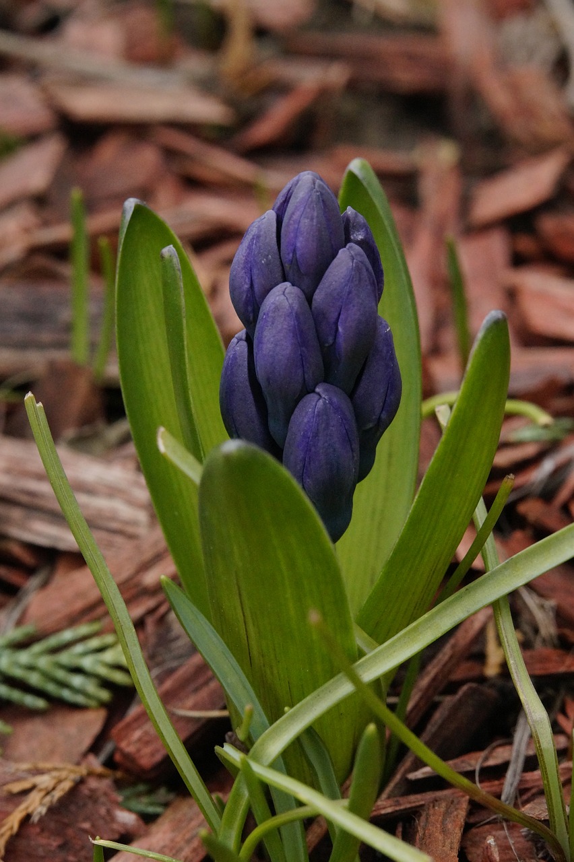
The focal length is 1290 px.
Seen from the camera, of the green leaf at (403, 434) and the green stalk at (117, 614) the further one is the green leaf.
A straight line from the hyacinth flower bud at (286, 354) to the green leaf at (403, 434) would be 2.1 inches long.
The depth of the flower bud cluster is 8.7 inches.
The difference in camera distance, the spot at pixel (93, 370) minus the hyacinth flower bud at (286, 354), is 7.0 inches.
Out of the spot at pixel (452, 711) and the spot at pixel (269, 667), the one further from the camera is the spot at pixel (452, 711).
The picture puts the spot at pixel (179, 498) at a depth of 9.8 inches.
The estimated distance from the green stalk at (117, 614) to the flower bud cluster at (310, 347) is 2.2 inches.
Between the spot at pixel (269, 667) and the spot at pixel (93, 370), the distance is 7.4 inches.
